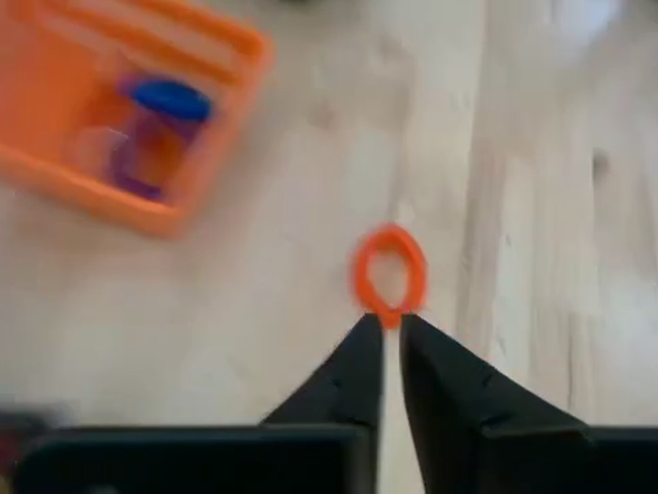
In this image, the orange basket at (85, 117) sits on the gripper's left.
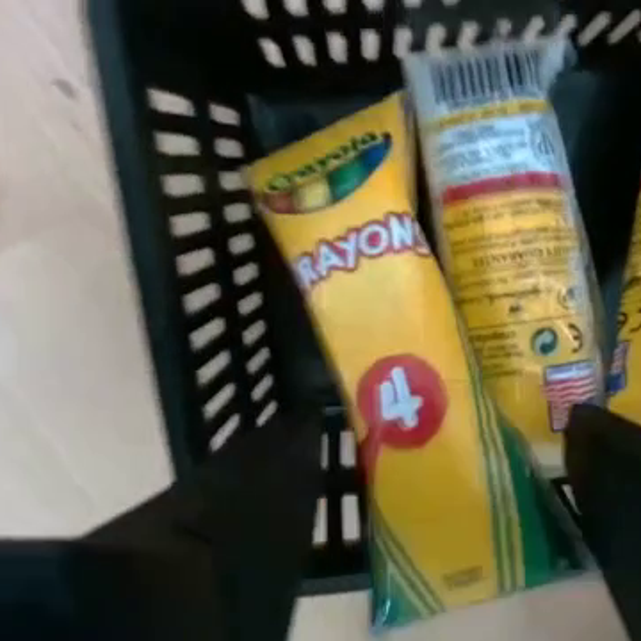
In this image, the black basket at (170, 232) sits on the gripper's left.
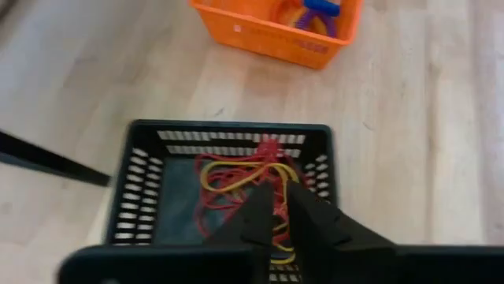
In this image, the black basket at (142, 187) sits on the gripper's left.
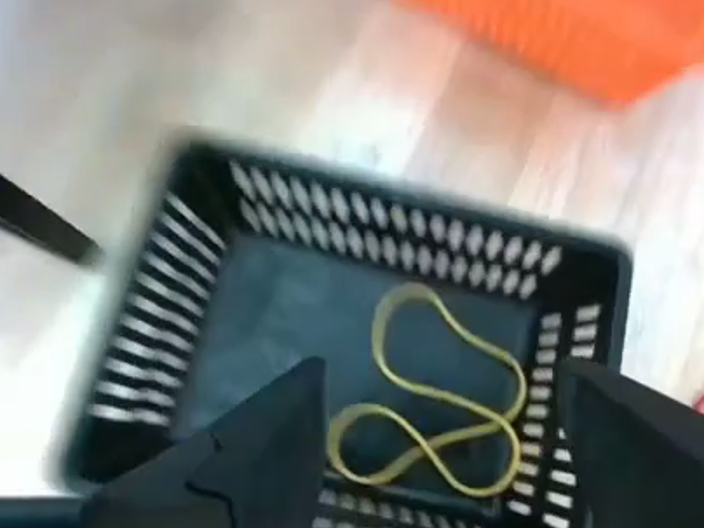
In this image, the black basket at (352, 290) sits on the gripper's left.
